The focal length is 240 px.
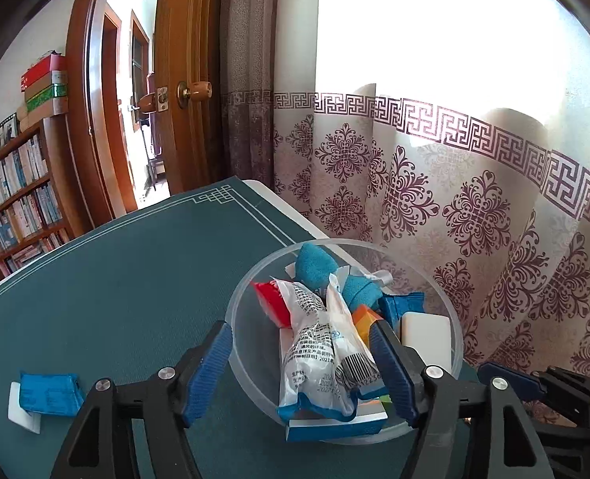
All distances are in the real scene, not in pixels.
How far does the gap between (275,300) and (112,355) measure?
0.194 meters

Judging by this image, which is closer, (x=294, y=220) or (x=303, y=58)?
(x=294, y=220)

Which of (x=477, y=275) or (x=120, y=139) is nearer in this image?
(x=477, y=275)

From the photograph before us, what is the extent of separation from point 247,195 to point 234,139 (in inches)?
16.78

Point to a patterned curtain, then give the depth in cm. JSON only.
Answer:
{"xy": [478, 180], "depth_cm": 27.6}

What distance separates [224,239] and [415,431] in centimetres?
33.6

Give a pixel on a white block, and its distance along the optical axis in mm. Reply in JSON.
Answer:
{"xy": [425, 333], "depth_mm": 165}

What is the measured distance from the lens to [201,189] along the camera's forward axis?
48.7 cm

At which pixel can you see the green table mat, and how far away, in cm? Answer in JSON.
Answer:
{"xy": [123, 278], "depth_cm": 27.6}

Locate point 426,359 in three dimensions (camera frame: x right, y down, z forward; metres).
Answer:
(0.100, 0.090, 0.149)

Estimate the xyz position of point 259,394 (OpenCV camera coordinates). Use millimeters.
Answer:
(-26, 109, 146)

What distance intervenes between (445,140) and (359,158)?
0.303 metres

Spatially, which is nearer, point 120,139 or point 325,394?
point 325,394

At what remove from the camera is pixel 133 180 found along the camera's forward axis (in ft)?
6.825

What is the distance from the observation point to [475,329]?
23.6 cm

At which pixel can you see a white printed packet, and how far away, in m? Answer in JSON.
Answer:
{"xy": [320, 337], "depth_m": 0.127}

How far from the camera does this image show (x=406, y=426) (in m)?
0.120

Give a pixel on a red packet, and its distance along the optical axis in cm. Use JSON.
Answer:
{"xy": [271, 302], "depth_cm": 20.9}

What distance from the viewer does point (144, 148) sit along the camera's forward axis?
7.796ft

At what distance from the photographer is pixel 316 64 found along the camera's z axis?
43.0cm

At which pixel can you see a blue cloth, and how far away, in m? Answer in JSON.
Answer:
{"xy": [320, 264], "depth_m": 0.252}

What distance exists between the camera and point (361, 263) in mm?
300

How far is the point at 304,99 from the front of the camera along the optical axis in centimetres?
61.6
